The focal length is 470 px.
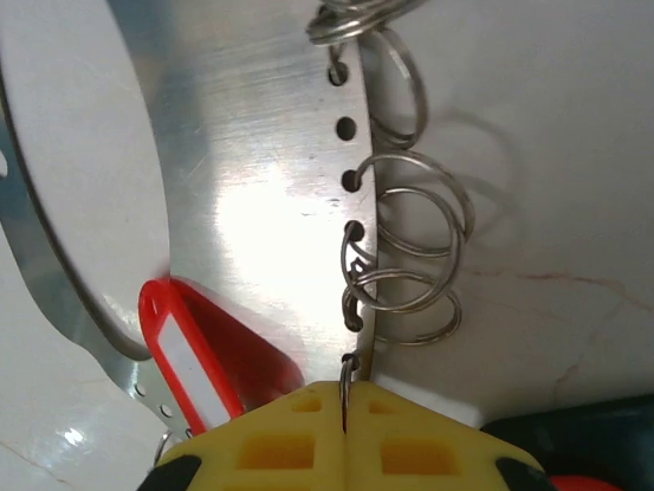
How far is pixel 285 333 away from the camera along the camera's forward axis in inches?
4.27

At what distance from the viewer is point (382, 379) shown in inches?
4.04

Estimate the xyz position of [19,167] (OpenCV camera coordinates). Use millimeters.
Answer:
(-84, -21, 128)

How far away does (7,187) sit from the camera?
13.3cm

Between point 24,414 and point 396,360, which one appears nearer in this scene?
point 396,360

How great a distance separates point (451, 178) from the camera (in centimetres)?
8.3

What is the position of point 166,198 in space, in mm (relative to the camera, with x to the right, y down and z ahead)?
(-38, -11, 111)

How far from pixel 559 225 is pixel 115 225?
4.08 inches

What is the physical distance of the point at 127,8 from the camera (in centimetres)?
9.9

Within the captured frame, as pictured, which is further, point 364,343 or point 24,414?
point 24,414

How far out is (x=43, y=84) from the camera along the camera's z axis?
11.6 centimetres

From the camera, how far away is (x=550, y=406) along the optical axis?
0.089m

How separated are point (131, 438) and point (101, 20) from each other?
0.120 meters

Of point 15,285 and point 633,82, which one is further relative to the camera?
point 15,285

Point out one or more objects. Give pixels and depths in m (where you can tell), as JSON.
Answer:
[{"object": "red tag", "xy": [201, 363], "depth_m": 0.106}, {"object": "black tag", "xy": [627, 428], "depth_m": 0.082}, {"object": "keyring", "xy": [350, 179]}]

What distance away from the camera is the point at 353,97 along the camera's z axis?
85 millimetres

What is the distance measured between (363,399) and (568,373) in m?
0.039
